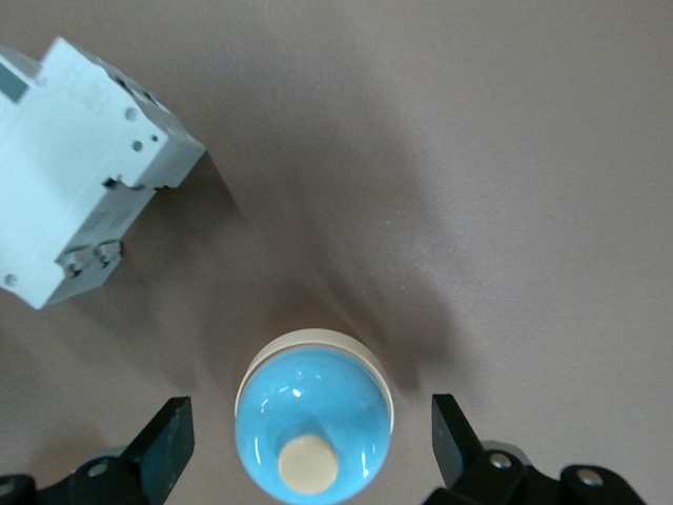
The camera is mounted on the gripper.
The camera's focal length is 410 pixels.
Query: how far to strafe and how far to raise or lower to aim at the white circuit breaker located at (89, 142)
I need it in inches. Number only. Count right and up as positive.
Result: (-2.6, 3.9)
